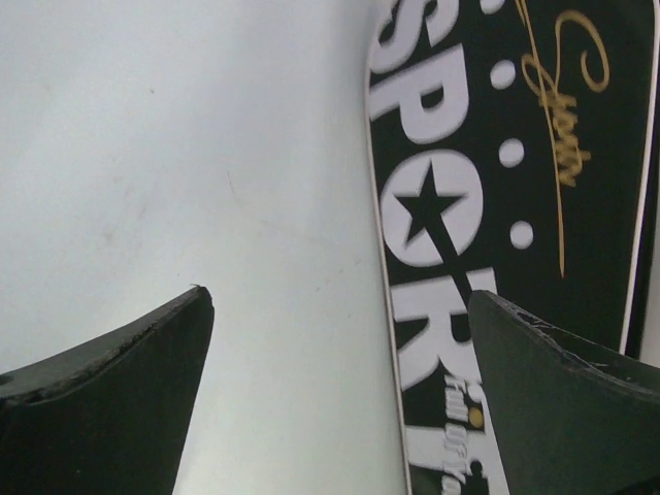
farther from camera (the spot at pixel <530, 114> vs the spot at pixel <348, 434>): The spot at pixel <348, 434>
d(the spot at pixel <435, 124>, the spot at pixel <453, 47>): 6.0 cm
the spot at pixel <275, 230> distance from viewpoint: 38.7 cm
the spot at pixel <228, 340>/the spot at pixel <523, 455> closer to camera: The spot at pixel <523, 455>
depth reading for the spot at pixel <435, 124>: 35.1 cm
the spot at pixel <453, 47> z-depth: 34.3 cm
